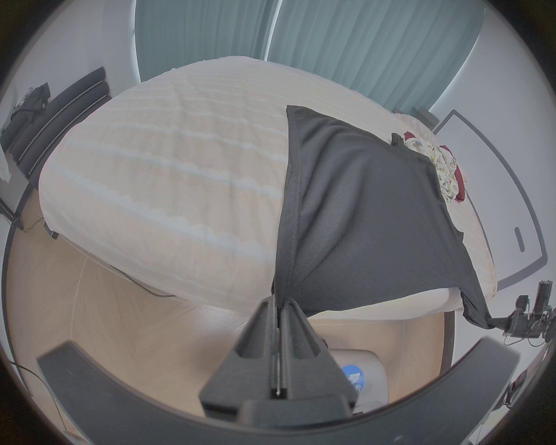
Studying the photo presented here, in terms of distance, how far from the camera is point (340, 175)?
212 millimetres

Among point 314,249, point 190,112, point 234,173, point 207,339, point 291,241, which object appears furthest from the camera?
point 207,339

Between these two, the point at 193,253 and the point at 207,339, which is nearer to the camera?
the point at 193,253

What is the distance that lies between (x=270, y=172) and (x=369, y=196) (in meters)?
0.155

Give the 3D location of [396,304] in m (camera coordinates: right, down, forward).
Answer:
(0.179, 0.122, 0.172)

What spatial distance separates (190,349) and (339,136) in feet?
2.424

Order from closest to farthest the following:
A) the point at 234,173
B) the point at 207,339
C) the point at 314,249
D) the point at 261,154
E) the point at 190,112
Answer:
the point at 314,249
the point at 234,173
the point at 261,154
the point at 190,112
the point at 207,339

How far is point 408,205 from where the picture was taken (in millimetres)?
217

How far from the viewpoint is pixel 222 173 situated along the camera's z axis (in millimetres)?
185

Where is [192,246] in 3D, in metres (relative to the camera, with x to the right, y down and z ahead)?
(-0.088, 0.025, 0.143)

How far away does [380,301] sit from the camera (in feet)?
0.533

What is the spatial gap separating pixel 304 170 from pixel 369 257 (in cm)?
14.6

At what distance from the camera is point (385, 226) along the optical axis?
19.3 cm

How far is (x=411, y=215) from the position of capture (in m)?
0.211

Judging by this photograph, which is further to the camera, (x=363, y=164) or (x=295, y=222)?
(x=363, y=164)

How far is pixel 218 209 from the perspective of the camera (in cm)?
16.1

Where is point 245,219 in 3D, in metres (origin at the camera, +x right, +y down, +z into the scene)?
(-0.035, -0.004, 0.163)

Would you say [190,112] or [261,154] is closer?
[261,154]

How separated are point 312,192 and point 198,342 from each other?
58.5 centimetres

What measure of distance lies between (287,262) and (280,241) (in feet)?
0.065

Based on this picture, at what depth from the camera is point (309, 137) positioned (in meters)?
0.250

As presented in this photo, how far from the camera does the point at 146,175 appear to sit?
15.6 cm

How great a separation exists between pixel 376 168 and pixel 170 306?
717 millimetres
